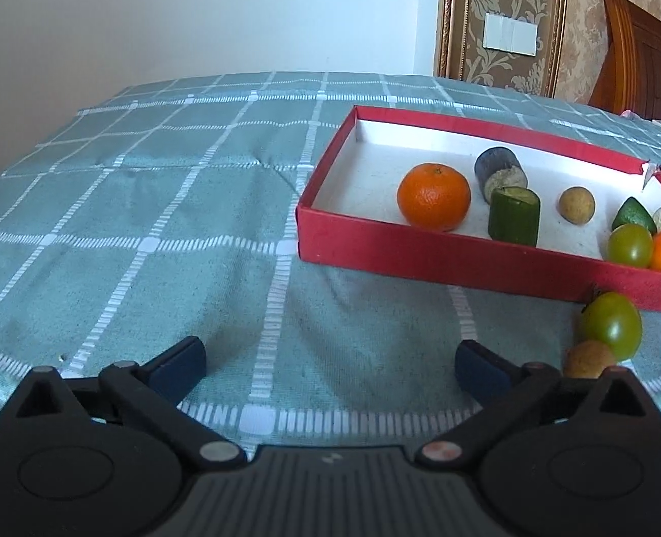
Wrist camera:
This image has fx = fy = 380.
Can you tell how far the loose tomato at 611,323 is from the camera, in inches? Roughly is fine. Just the number. 5
Can you tell how far the teal checked bedcover at 138,234 is from the camera, in inches? Roughly is fine. Just the number. 9
Can you tell how far the spot at 236,97 is from the camera, in inches? Roughly is fine. Just the number. 18
Can you tell how far the spot at 180,296 is from the camera, in inches? Roughly is fine. Just the number. 7
Can you tell how far the spot at 318,378 is from the camera, in inches? Roughly is fine. Just the number. 6
Can you tell how far the spot at 641,106 is from the camera, in inches? Roughly is fine. Just the number. 33
Which object lies further away from the lens, the spot at 239,334 or the spot at 431,150? spot at 431,150
